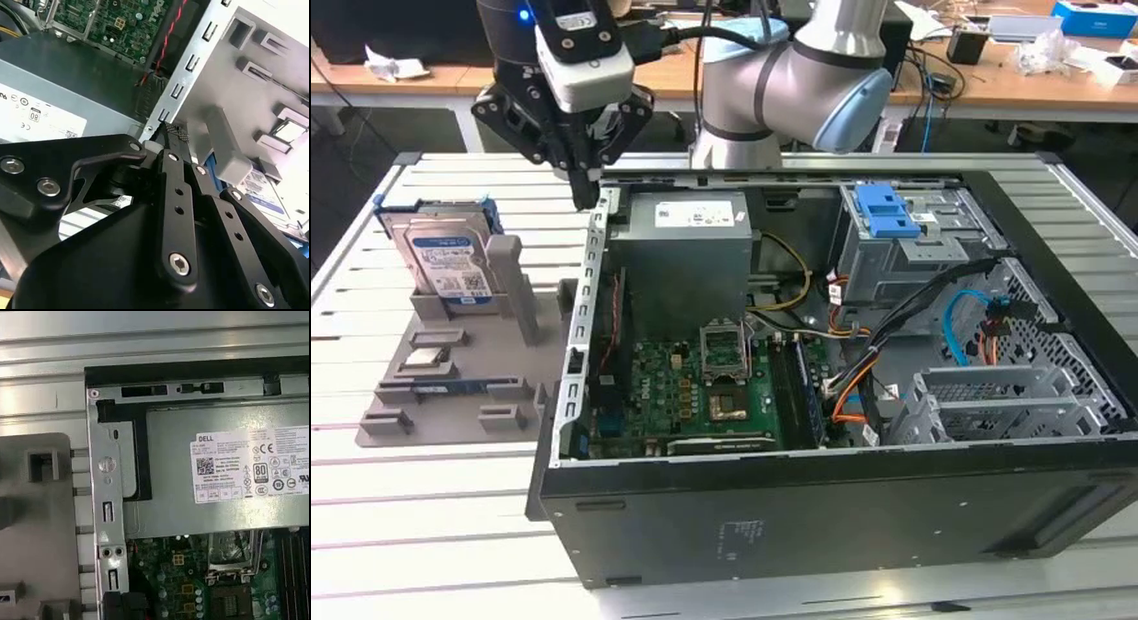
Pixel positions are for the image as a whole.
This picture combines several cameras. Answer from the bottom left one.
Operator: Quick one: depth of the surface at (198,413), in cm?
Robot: 22.8 centimeters.
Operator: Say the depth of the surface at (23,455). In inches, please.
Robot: Somewhere near 13.9 inches.
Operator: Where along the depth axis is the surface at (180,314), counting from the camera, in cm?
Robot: Depth: 39.8 centimeters.
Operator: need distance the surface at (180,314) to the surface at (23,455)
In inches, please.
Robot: Approximately 8.8 inches.
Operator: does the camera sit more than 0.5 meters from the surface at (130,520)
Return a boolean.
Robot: false
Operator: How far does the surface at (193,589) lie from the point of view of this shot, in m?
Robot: Around 0.364 meters.
